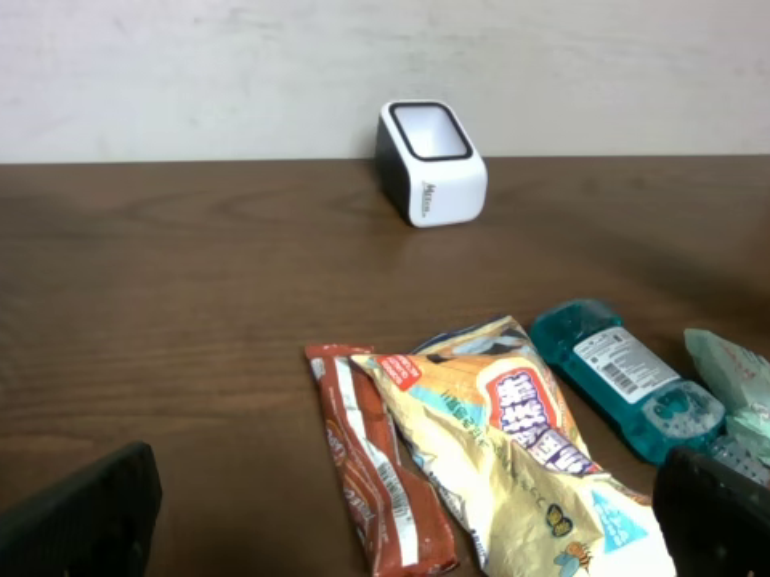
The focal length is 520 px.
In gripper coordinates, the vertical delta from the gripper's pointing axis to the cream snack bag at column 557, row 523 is 13.7 cm down.
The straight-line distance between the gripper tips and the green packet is 34.2 cm.
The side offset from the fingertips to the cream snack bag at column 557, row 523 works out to 7.4 cm right.
